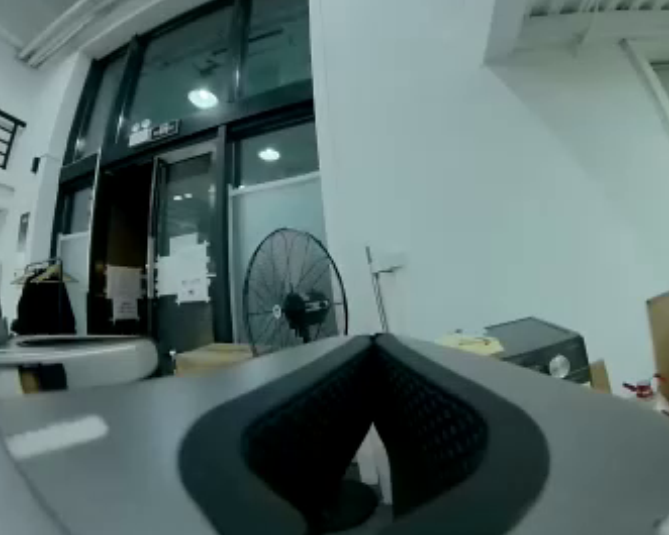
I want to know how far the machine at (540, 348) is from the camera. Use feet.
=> 2.5 ft.
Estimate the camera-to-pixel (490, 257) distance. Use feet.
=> 4.8 ft.
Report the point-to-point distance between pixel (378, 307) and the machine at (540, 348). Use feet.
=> 3.0 ft.
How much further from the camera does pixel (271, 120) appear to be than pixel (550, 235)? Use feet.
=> 2.8 ft.
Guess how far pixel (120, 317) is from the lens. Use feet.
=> 9.2 ft.
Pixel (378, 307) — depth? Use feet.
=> 5.3 ft.
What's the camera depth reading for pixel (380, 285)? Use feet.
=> 5.4 ft.
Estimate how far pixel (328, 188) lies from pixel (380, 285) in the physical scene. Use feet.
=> 2.1 ft.
